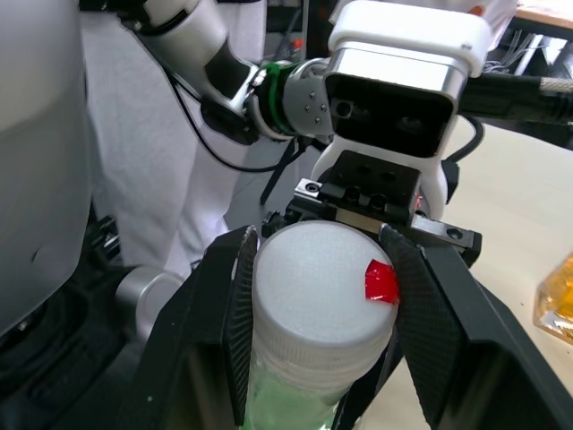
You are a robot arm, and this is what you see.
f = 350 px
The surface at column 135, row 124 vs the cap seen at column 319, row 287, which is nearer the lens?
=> cap seen at column 319, row 287
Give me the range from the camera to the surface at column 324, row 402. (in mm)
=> 102
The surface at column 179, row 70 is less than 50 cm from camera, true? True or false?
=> true
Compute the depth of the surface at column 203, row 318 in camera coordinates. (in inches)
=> 2.4
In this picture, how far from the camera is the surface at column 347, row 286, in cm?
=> 8.6
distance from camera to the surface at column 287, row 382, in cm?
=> 9.4
